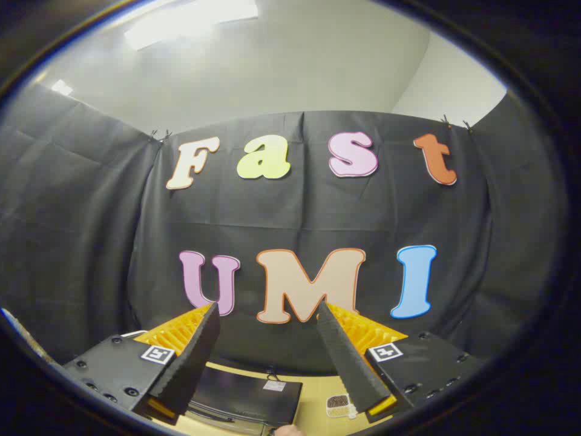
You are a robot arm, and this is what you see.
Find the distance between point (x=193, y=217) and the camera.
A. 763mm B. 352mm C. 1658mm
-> A
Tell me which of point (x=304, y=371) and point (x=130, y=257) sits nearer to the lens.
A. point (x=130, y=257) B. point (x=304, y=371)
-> B
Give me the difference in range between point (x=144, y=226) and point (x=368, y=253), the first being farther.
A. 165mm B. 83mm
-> A
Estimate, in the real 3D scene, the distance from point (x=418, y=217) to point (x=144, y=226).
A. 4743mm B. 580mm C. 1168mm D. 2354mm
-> C
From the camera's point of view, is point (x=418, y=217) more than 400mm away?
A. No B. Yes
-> B
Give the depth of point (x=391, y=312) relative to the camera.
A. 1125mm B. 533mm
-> B
